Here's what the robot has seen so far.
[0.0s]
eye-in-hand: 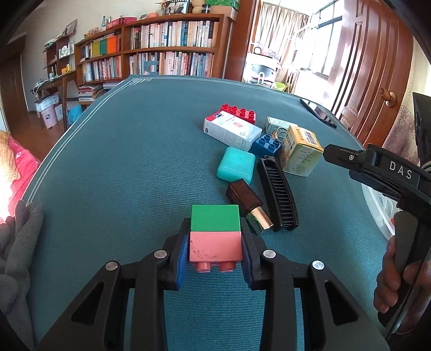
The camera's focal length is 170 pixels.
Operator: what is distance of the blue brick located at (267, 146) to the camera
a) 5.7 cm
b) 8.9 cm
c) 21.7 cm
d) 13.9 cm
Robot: c) 21.7 cm
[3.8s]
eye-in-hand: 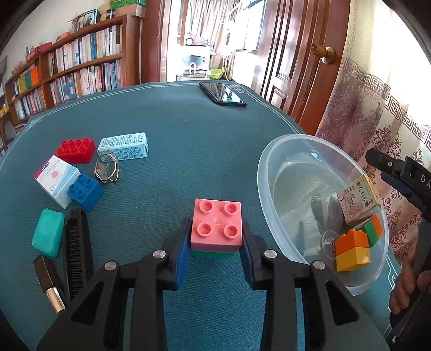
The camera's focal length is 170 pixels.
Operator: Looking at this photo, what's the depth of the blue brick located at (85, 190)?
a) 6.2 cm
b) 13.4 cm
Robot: b) 13.4 cm
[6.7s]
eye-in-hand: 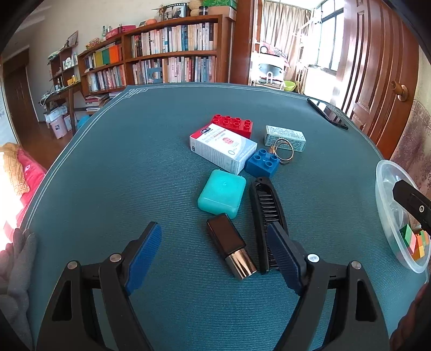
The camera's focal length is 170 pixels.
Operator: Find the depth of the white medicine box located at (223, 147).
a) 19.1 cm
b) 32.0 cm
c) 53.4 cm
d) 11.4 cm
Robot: a) 19.1 cm
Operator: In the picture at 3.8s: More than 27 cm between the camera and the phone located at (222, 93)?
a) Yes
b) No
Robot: a) Yes
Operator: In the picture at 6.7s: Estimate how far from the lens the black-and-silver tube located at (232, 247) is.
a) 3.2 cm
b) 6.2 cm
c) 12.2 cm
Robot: c) 12.2 cm
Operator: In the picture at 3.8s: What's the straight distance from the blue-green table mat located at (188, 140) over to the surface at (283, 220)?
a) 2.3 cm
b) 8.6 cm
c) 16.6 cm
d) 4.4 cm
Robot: c) 16.6 cm
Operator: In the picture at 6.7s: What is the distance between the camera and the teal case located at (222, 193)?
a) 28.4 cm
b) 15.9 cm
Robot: b) 15.9 cm
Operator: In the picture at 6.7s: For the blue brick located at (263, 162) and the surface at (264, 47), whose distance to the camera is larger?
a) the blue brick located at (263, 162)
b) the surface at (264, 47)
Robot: b) the surface at (264, 47)
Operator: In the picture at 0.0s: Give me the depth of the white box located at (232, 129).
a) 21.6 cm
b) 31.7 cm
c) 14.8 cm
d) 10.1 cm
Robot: a) 21.6 cm
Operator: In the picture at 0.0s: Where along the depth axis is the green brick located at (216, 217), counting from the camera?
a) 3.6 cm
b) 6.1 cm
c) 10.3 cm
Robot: c) 10.3 cm
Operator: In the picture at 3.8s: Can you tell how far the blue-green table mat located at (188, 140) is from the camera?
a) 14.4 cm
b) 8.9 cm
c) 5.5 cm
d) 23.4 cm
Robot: d) 23.4 cm
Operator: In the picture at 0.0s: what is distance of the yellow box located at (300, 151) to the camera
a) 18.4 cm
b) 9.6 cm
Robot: a) 18.4 cm
